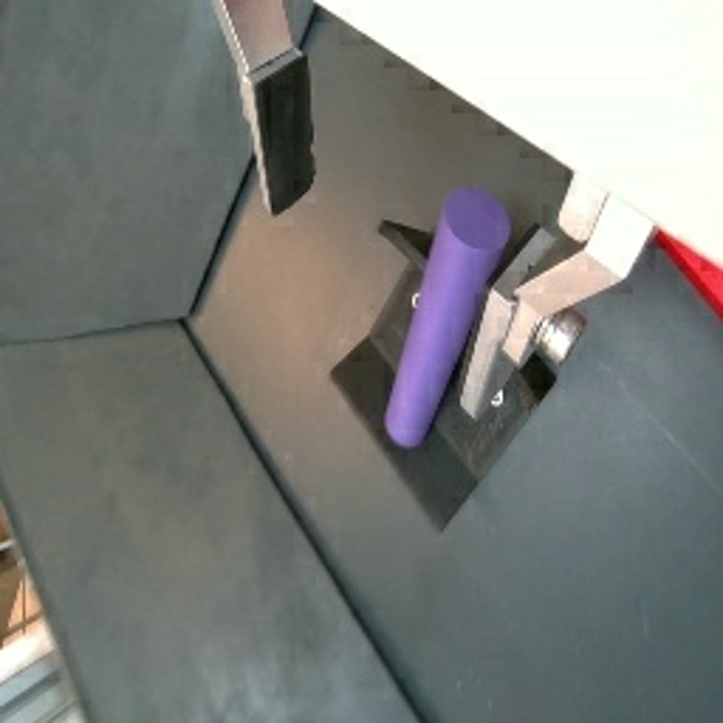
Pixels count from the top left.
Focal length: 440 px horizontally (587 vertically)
between pixel (467, 538) and pixel (396, 232) which is further from camera
A) pixel (396, 232)
B) pixel (467, 538)

B

How far back from the lens is pixel (650, 693)?
A) 24 in
B) 11 in

B

Give the depth of pixel (464, 173) relative to the camera.
A) 37 in
B) 12 in
C) 25 in
D) 18 in

B

how far apart pixel (396, 232) and pixel (467, 538)
A) 7 in
B) 5 in

A

Compare pixel (639, 597) with pixel (29, 255): which one is closer to the camera?
A) pixel (29, 255)
B) pixel (639, 597)

B

Range to pixel (642, 320)?
A) 5 in
B) 21 in
C) 10 in
D) 42 in

C

Between pixel (29, 255) and pixel (464, 173), what's the distance?
A) 16 in
B) 25 in

A

dist pixel (642, 320) to pixel (650, 693)?
A) 7 in
B) 15 in

A

